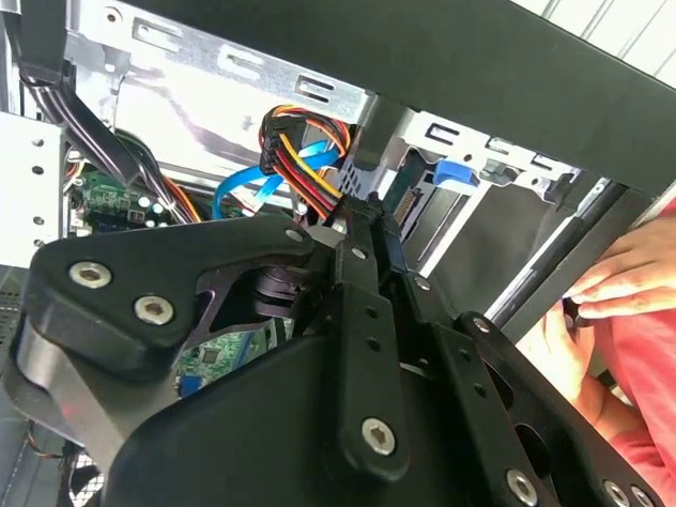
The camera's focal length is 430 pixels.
Depth difference? the spot at <593, 301> vs. the spot at <86, 466>.
About 8 centimetres.

What's the camera's distance to the spot at <538, 262>?
About 20 centimetres.

How far from the camera would you say the spot at <494, 394> is?
About 9 centimetres.

depth of the spot at <651, 347> relative to the spot at <252, 355>, how much more
About 20 centimetres.

Tell me the distance from the viewpoint to the spot at <329, 128>.
About 20 centimetres.

What's the distance between the spot at <593, 301> and the spot at <538, 262>?
About 30 centimetres.

Now find how far the spot at <651, 347> is from the spot at <494, 394>.
About 66 centimetres.

how far is the spot at <329, 128> from the spot at <252, 355> in real life
About 26 centimetres.

